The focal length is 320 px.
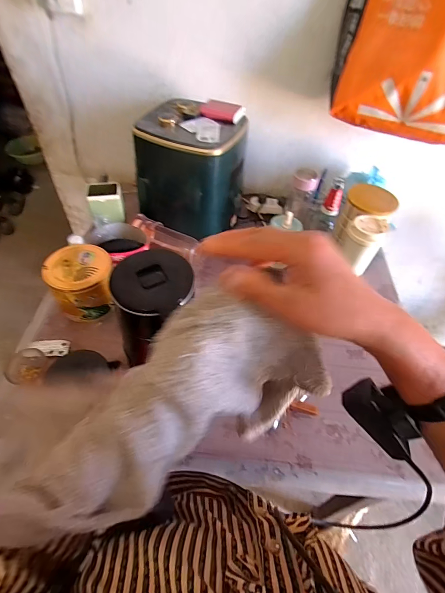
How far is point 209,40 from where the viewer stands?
2.703 ft

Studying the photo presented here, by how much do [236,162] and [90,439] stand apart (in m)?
0.749

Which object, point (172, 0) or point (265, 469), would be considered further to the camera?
point (172, 0)

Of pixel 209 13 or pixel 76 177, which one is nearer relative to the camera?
pixel 209 13

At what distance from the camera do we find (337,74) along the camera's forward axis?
75.7cm

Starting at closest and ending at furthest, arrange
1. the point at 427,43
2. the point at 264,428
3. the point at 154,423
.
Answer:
the point at 154,423, the point at 264,428, the point at 427,43

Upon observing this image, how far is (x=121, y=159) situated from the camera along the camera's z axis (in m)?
1.053

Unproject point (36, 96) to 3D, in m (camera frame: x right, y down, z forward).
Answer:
(-0.559, -0.602, 0.966)

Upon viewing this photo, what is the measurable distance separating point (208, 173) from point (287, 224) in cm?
23.3

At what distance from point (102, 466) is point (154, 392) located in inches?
3.26

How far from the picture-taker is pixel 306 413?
0.647m

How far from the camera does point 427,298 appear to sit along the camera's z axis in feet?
4.840

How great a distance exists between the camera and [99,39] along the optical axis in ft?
2.696

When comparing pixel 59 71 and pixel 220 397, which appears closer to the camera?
pixel 220 397

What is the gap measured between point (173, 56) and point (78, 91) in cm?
29.1

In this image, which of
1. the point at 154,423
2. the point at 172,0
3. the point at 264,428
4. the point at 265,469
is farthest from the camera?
the point at 172,0

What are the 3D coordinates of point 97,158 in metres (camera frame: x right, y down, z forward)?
(-0.417, -0.462, 1.074)

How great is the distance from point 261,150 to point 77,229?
2.565 ft

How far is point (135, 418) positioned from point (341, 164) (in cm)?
96.9

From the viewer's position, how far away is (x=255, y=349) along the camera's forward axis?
0.288 metres

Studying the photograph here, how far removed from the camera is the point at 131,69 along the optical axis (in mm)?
870

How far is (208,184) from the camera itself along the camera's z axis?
0.801 metres

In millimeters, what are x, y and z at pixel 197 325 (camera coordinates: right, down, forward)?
(-19, 23, 252)
